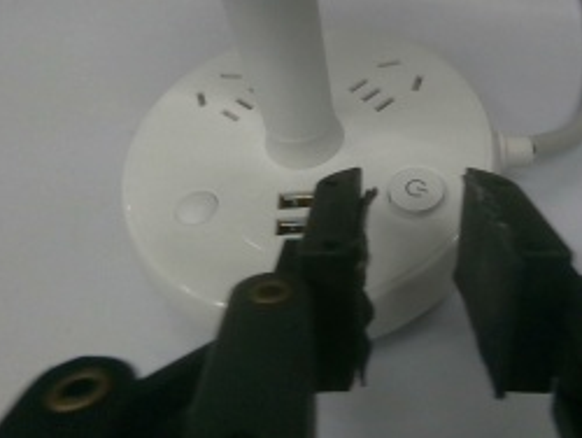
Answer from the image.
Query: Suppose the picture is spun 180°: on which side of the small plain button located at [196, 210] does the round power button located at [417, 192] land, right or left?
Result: left
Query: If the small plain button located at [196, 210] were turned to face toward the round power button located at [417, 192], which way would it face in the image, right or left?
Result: right
